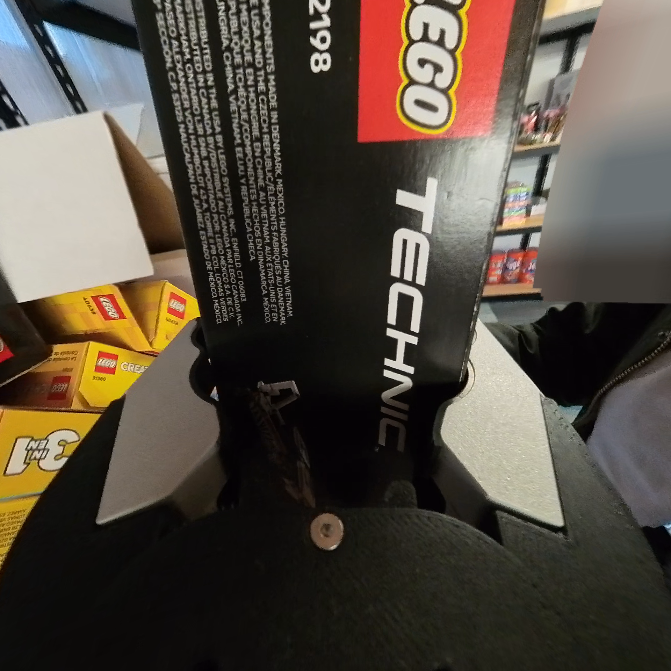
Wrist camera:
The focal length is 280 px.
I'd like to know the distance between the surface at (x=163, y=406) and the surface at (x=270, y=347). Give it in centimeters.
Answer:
about 3.4 centimeters
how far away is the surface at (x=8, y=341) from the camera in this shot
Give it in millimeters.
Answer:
about 175 millimeters
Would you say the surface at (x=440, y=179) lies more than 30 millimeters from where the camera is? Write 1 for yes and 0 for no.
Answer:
1
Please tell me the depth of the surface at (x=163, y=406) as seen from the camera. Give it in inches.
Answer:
about 3.1 inches
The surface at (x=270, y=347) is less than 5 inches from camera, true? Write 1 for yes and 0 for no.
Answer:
1
